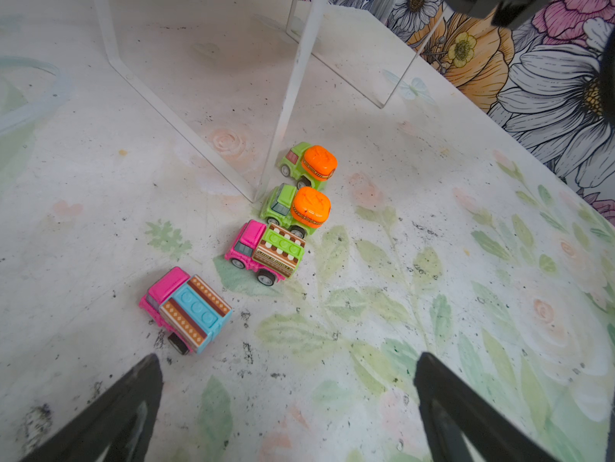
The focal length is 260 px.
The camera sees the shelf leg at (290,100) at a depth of 0.149 metres.
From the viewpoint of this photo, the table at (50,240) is 0.149 metres away.
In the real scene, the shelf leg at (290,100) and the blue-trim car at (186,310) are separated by 0.123 metres, point to point.
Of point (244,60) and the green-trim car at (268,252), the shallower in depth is the green-trim car at (268,252).
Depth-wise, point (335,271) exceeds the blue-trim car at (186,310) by 0.089 metres.
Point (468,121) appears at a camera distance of 0.508 metres.
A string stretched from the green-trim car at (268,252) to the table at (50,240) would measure 0.134 metres.
